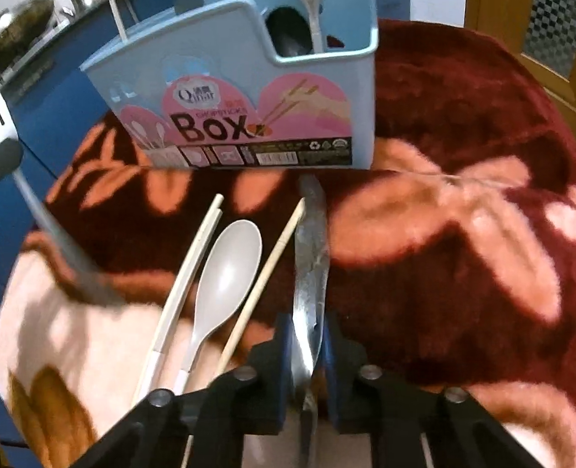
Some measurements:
The depth at the point at x=459, y=60 is 210 millimetres.
When the point at x=167, y=294 and the point at x=172, y=134 are compared by camera distance, the farther is the point at x=172, y=134.
The distance from the camera to the point at x=129, y=102 is 149 millimetres.
The point at x=334, y=449 is at a depth of 90 millimetres.
The estimated depth of the point at x=496, y=193 from the camera is 130 millimetres.
The z-distance from the camera to the point at x=287, y=293 is 130 millimetres.
